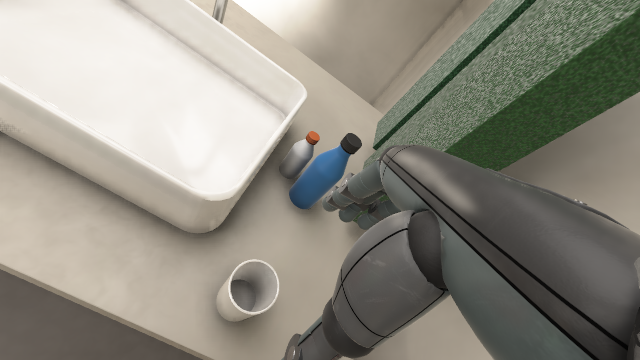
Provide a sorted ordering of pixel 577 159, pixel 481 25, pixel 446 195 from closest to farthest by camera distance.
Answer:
1. pixel 446 195
2. pixel 577 159
3. pixel 481 25

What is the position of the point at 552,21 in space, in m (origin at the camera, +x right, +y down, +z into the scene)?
(0.335, -0.229, 0.359)

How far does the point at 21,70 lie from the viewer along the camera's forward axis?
425 mm

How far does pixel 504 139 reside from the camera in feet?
1.22

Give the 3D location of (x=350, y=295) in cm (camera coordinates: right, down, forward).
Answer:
(1.2, 4.4, 9.5)

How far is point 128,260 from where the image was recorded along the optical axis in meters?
0.37

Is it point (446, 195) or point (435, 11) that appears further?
point (435, 11)

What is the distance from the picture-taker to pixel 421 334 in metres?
0.55

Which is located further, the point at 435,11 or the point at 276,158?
the point at 435,11

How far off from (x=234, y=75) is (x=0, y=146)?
464 millimetres

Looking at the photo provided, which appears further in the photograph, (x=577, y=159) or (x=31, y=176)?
(x=577, y=159)

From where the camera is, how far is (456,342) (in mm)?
475

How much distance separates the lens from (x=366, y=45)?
82.32 inches

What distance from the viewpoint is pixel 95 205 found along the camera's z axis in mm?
390

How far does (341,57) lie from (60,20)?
1989mm

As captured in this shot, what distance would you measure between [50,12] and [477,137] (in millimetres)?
856

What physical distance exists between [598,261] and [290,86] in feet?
2.25

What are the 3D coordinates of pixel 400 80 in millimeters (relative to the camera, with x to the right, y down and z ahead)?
(643, -795, 1990)

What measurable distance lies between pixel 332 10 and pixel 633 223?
219.3 cm

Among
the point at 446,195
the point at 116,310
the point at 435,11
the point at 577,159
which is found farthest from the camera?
the point at 435,11

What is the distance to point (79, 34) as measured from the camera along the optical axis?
1.712 feet

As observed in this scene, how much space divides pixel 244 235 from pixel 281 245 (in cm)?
7.9

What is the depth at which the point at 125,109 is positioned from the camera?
483 millimetres
